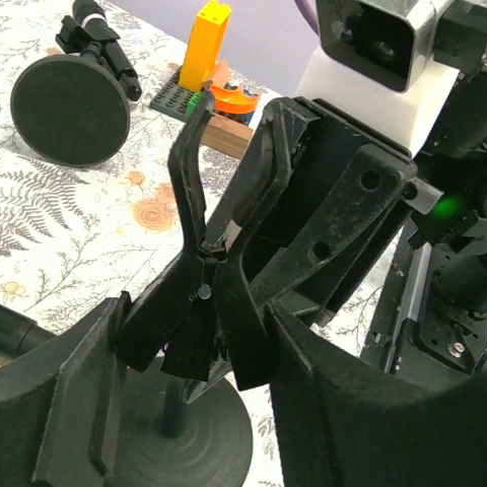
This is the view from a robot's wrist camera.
(1) Is the separation between the round-based black holder at (68, 100) and the tool tip below 5.9 inches?
Solution: nope
